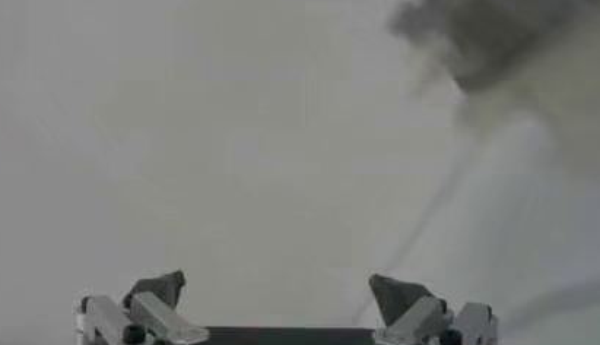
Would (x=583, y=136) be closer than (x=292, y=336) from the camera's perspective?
No

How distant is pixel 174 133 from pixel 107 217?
15.6 centimetres

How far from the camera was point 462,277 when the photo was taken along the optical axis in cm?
52.9

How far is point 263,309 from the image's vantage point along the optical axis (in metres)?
0.693

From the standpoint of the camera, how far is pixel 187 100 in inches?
25.84

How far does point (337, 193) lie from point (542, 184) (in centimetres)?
26.3

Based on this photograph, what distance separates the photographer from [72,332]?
68.7cm

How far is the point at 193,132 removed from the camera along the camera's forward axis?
2.170 ft

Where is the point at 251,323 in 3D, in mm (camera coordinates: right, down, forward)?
(-71, 218, 694)

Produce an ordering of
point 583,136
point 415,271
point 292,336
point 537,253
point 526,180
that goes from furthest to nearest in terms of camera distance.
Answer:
point 415,271, point 526,180, point 537,253, point 583,136, point 292,336

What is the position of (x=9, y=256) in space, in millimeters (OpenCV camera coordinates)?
(-429, 124, 675)

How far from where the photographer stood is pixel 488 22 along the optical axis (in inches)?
11.75

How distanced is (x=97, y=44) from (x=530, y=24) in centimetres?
55.8

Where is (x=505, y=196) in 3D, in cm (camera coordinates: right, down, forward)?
(22.2, 2.6, 54.1)

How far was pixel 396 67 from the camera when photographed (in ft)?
2.167

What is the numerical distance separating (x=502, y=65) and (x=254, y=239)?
44.2 cm

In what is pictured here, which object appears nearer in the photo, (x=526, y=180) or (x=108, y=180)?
(x=526, y=180)

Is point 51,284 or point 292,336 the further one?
point 51,284

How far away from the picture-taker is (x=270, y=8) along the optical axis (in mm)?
645

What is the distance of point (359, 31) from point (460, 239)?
297 mm

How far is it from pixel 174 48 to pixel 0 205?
34.4 centimetres

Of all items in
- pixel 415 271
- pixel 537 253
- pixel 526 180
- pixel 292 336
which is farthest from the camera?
pixel 415 271

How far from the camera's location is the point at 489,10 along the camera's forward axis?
0.291m
